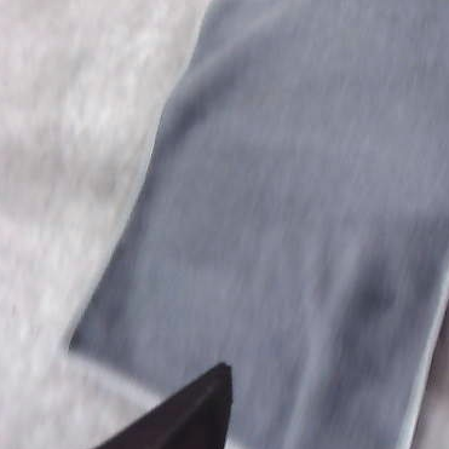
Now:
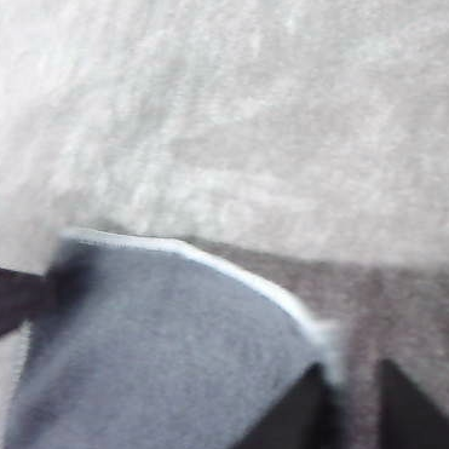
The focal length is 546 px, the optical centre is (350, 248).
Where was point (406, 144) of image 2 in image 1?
out of view
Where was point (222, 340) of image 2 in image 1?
[368, 23]
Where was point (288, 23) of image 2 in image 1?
out of view
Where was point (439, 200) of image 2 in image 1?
out of view
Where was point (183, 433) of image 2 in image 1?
[338, 84]
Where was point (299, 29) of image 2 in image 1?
out of view
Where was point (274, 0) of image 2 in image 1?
out of view
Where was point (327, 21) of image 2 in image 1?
out of view
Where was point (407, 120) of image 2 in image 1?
out of view
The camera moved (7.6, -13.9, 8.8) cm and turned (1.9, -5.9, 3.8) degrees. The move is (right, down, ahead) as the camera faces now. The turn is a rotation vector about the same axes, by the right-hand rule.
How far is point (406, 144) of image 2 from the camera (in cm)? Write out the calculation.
In image 1: out of view, so can't triangulate
Estimated depth ~ 16.2 cm
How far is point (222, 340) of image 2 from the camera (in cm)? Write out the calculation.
In image 1: (368, 23)
Lens distortion: small
Corrected for the turn = (368, 23) rotated by (-1.9, 5.9, -3.8) degrees = (410, 40)
Disparity in y = 40 - 340 = -300 px
Pixels from centre = 40 - 248 = -208 px
Depth = (focal length * move down - pixels from centre * move ahead) / disparity = (546 * (-13.9) - (-208) * 8.8) / (-300) = (-7589.4 - (-1830.4)) / (-300) = -5759 / (-300) = 19.2 cm
